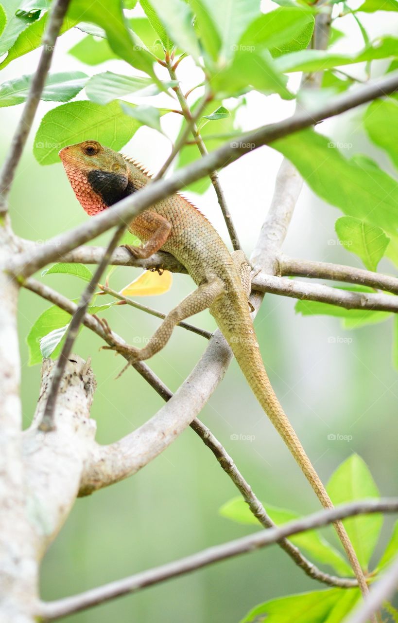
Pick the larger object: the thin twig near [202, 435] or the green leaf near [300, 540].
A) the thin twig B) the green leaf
A
